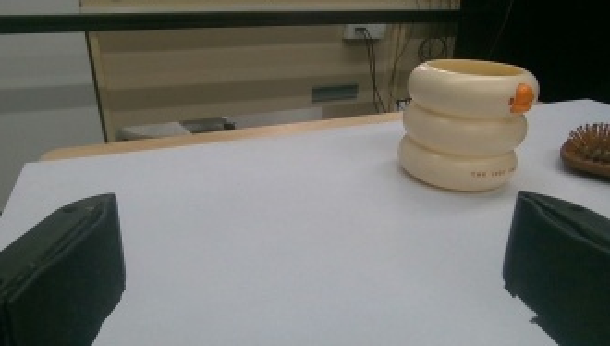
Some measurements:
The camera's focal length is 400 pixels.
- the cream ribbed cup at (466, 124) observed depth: 33 centimetres
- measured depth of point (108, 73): 129 centimetres
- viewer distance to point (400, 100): 182 centimetres
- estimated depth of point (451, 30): 173 centimetres
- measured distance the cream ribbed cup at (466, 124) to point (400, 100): 154 centimetres
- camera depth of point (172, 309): 21 centimetres
